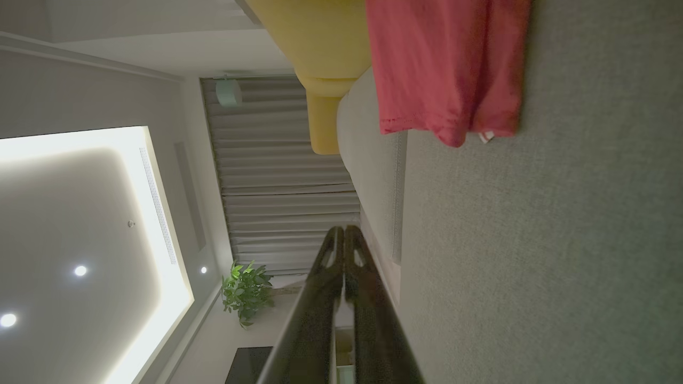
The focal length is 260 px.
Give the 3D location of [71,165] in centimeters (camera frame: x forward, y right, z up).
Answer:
(199.1, -214.1, 38.1)

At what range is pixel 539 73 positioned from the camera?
0.133m

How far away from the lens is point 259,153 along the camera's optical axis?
3.652 metres

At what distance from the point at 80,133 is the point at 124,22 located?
3.330ft

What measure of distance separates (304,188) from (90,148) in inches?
91.87

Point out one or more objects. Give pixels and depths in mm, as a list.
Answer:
- potted plant (246, 291): 3337 mm
- garment (438, 64): 180 mm

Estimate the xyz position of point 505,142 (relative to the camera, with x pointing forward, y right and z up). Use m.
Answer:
(0.160, 0.100, 0.044)

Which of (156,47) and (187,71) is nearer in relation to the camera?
(156,47)

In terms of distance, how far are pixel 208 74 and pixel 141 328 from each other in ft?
9.682

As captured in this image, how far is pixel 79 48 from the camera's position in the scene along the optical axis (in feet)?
5.375

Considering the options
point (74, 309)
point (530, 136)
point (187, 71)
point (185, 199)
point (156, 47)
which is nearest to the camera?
point (530, 136)

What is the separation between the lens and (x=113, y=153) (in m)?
2.401

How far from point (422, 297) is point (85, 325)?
295.5cm

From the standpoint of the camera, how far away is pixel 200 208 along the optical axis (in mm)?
3801

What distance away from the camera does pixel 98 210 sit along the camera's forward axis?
2269 mm

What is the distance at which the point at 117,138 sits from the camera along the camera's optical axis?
7.950ft

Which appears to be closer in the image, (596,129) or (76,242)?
(596,129)

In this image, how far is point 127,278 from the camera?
258.6 cm
